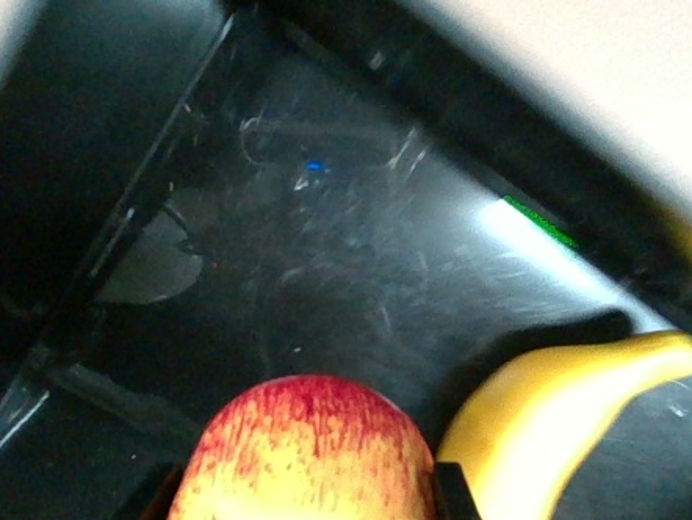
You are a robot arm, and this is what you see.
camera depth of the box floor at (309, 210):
0.218 m.
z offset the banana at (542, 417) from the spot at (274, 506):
0.079 m.
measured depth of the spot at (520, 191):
0.217 m.
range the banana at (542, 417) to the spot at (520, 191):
0.079 m.
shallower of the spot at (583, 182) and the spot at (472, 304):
The spot at (583, 182).
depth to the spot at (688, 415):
0.235 m.
